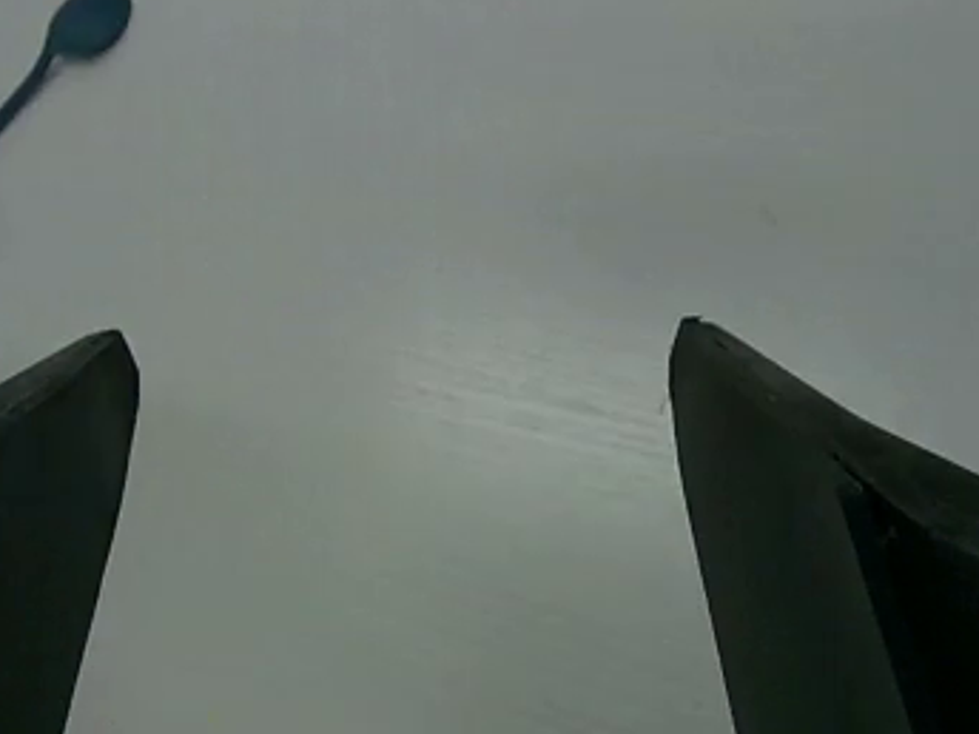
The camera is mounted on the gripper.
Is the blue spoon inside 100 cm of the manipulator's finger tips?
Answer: yes
